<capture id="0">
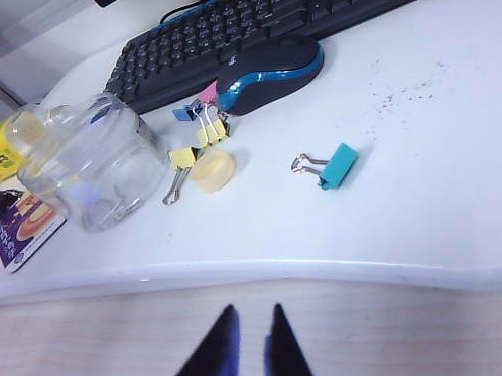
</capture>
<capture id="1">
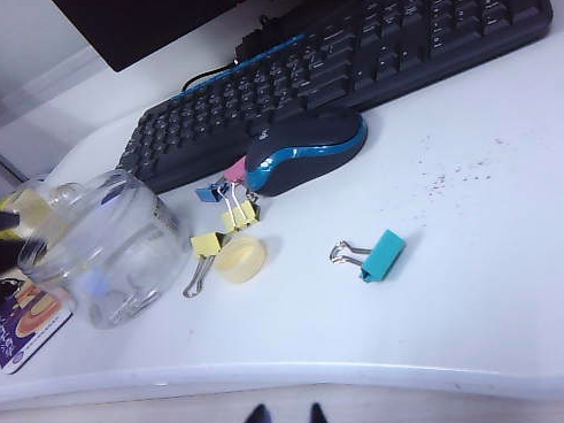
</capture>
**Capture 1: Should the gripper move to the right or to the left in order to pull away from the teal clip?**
left

